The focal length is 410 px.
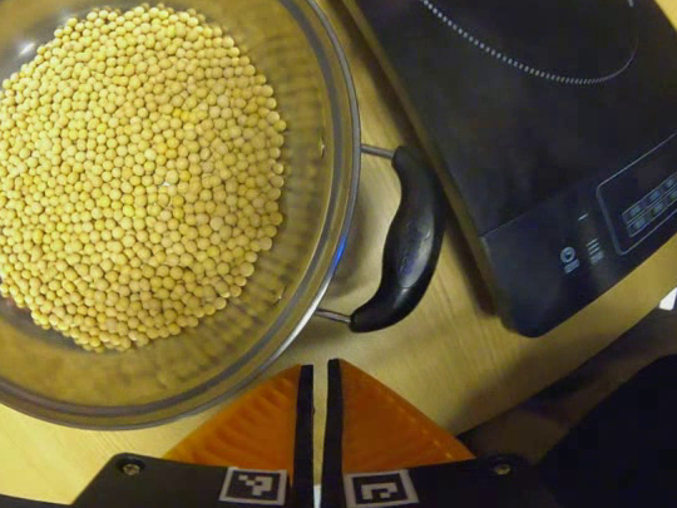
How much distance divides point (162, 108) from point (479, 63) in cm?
16.1

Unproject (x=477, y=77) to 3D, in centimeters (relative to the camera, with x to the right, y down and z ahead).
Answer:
(6.7, -9.1, 16.4)

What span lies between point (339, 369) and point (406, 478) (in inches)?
2.77

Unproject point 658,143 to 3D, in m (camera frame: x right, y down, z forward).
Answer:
(0.192, -0.061, 0.174)

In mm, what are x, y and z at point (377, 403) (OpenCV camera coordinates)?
(13, 55, 120)

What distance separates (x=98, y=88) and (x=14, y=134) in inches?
2.43

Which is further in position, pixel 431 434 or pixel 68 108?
pixel 68 108

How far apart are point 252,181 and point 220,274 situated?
53mm

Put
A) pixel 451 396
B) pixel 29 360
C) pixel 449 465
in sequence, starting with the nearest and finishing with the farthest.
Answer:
pixel 449 465
pixel 29 360
pixel 451 396

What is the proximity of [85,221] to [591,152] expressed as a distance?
26.1 cm

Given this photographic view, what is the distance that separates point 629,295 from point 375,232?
184 millimetres

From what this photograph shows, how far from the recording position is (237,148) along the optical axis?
0.181 meters

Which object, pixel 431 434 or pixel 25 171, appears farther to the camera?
pixel 25 171

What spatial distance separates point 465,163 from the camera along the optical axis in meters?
0.165

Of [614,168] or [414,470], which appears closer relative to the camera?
[414,470]

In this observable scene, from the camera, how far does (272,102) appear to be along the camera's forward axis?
0.582ft

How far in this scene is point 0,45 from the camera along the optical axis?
0.458 feet

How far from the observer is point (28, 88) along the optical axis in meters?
0.159

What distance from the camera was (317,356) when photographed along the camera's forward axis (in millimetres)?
199

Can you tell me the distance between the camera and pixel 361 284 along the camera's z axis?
202 mm

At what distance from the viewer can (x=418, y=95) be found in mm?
161

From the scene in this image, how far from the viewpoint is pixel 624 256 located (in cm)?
17.5

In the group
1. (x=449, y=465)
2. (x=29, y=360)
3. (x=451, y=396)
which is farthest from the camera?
(x=451, y=396)
